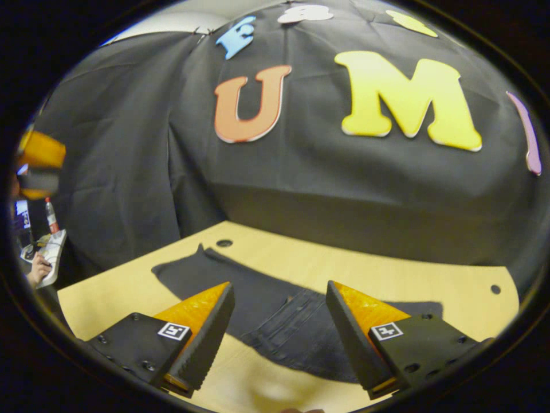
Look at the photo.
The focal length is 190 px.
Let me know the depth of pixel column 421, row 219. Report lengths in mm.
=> around 347 mm
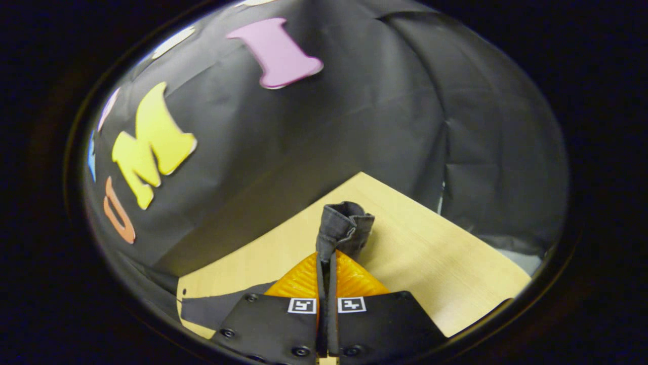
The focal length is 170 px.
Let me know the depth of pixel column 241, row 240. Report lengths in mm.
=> around 484 mm
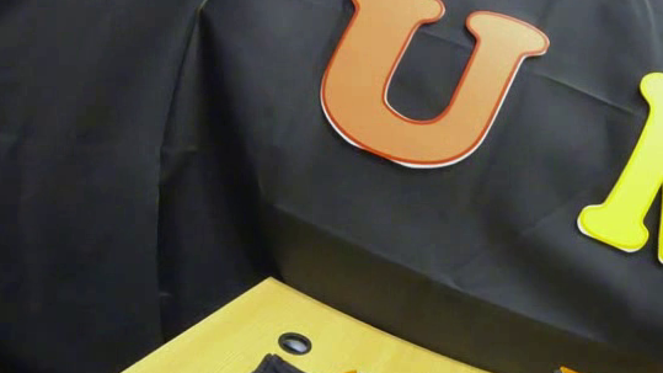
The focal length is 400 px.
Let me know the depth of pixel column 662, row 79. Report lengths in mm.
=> around 391 mm
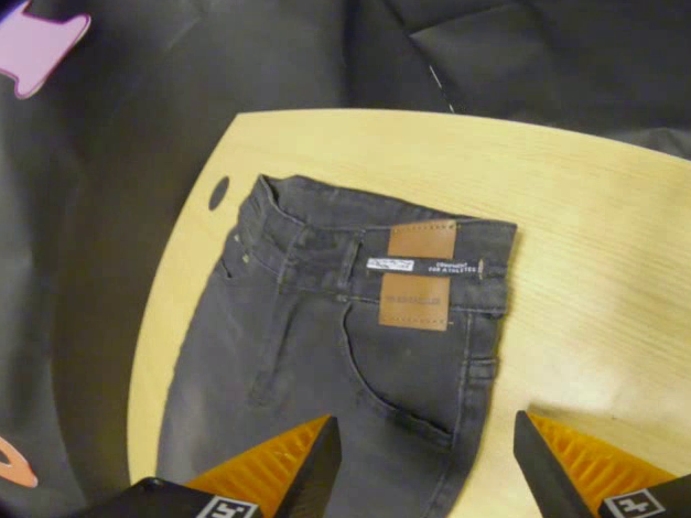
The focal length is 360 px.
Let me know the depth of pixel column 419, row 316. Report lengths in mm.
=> around 190 mm
